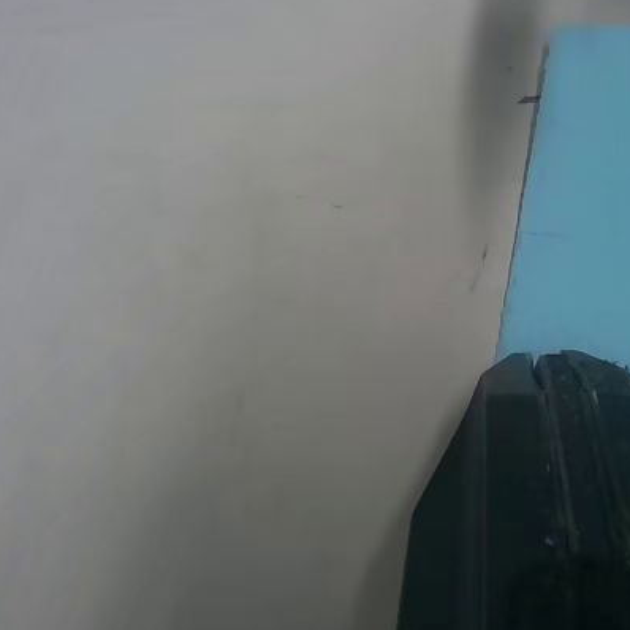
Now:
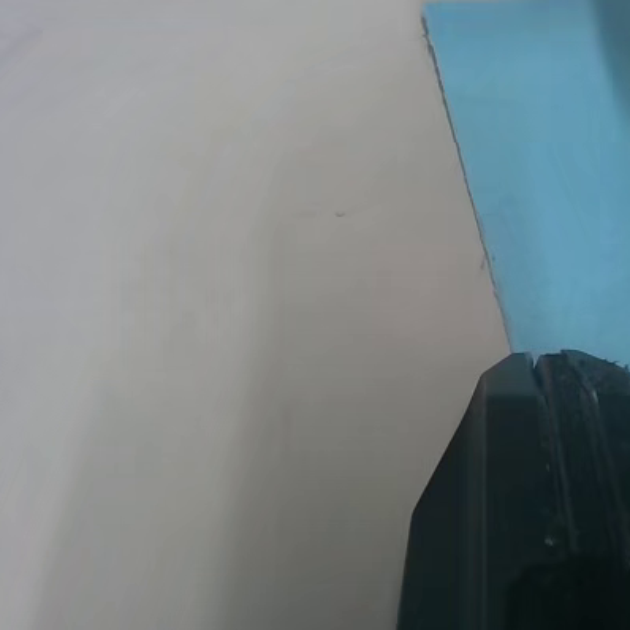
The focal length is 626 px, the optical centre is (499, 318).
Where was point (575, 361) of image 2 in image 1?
on the gripper
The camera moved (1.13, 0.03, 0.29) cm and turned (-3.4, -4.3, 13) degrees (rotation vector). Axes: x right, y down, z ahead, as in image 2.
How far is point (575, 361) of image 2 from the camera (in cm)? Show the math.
Same point in image 1: it moves with the camera, so can't triangulate
Estimated depth: about 7.8 cm
